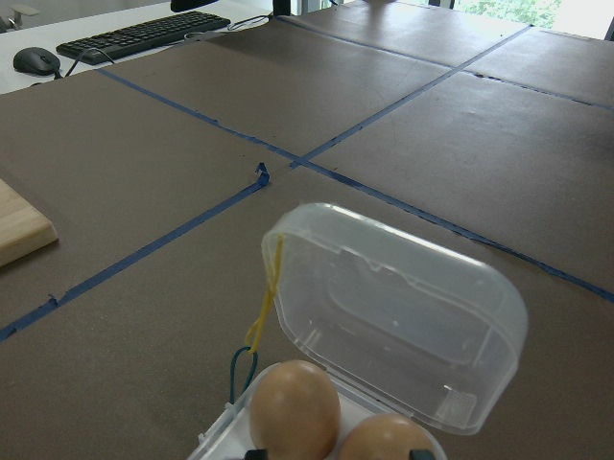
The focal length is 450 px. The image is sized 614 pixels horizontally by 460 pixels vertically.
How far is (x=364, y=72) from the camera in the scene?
2.283 ft

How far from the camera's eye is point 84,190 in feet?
1.37

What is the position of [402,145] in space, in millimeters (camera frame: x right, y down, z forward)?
(108, -100, 510)

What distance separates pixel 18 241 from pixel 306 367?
0.842ft

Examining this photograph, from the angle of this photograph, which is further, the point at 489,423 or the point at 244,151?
the point at 244,151

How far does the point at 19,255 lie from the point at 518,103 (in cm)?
62.0

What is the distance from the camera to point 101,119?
0.54 metres

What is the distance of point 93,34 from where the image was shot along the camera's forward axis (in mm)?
1122

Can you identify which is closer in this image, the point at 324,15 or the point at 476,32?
the point at 476,32

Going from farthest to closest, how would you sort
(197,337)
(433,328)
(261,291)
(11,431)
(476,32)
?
(476,32)
(261,291)
(197,337)
(11,431)
(433,328)

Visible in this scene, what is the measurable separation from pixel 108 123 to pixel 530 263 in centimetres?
47.3

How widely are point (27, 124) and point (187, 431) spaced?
0.45 metres

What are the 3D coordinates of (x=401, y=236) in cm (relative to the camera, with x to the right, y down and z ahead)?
(3.3, 0.1, 15.7)

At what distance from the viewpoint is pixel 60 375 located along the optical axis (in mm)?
264

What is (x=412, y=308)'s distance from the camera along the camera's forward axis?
0.20 m

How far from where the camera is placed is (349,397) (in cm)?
21.7

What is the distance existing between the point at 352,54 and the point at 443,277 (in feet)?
2.31

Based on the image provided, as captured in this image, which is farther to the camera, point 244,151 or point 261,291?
point 244,151

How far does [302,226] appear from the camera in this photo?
16.8 centimetres

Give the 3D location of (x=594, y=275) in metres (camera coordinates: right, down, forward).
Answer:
(0.225, 0.034, 0.349)

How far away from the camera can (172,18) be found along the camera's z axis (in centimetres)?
123.1

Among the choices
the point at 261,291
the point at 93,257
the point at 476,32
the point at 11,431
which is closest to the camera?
the point at 11,431

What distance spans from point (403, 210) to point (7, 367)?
32.1 cm
